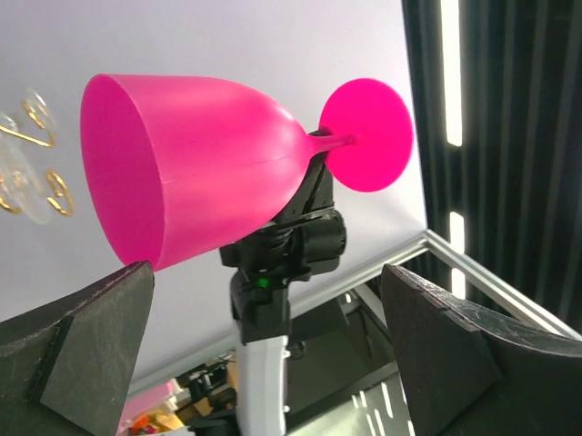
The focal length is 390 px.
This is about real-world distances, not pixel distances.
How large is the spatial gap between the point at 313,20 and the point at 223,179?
0.586 meters

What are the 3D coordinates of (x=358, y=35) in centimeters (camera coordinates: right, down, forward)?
(11.9, -32.1, 69.5)

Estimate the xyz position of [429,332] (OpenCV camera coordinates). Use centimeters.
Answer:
(3.6, 3.0, 10.2)

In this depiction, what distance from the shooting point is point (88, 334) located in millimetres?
94

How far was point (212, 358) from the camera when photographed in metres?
0.846

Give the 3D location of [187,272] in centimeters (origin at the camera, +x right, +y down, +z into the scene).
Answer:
(-20.0, 10.5, 75.1)

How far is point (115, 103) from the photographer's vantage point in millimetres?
145

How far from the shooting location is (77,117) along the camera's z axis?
22.67 inches

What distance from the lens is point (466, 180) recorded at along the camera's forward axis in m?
2.548

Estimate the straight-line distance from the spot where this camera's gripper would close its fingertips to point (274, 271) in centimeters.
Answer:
29.1

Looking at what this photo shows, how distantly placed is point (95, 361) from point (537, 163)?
2.327 meters

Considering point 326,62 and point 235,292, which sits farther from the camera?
point 326,62

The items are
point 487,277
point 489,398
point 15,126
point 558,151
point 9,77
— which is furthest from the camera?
point 558,151

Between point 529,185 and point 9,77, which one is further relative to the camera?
point 529,185

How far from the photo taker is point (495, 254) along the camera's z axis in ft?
8.684

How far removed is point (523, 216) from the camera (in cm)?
225.5

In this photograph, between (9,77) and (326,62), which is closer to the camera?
(9,77)

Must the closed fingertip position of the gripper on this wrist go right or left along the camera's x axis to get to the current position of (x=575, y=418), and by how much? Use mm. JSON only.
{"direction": "right", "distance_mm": 52}

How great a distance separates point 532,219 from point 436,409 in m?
2.464

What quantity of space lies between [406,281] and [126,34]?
23.10 inches

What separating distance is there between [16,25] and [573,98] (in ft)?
6.552

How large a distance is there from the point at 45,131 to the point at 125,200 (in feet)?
1.092

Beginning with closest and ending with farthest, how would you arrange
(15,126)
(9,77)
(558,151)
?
(15,126)
(9,77)
(558,151)

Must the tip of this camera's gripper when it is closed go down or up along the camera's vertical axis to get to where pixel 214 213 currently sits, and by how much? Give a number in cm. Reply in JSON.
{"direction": "up", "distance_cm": 2.0}

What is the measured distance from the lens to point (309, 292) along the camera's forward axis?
2.998 feet

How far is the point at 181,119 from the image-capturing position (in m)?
0.148

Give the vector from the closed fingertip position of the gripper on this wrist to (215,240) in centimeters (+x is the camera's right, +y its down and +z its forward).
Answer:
(-2.3, -0.9, 2.3)
